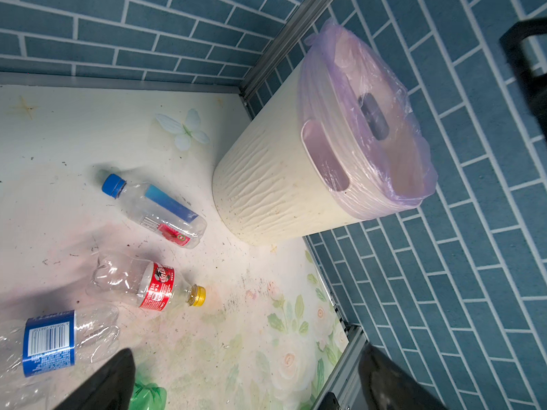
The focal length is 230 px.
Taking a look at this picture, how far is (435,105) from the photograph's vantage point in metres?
0.477

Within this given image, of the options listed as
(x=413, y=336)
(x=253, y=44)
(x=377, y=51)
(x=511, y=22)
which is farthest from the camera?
(x=413, y=336)

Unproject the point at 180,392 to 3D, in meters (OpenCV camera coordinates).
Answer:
(-0.143, 0.270, 0.318)

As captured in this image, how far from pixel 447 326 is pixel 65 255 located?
2.480 ft

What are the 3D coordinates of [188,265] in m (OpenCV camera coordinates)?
(-0.155, 0.104, 0.393)

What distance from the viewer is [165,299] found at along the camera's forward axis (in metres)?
0.297

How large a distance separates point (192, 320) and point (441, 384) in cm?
64.1

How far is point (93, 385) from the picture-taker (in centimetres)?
6.6

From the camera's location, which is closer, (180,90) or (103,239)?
(103,239)

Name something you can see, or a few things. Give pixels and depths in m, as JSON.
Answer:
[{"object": "bin", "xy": [274, 185], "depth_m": 0.356}]

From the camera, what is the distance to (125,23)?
1.173ft

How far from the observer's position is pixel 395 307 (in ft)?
2.017

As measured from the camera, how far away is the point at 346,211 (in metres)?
0.325

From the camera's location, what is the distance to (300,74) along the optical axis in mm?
304

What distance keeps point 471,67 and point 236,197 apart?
43.9 centimetres

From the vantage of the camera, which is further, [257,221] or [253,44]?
[253,44]

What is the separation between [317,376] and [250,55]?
2.423 ft

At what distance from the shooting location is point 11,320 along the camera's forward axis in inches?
8.75
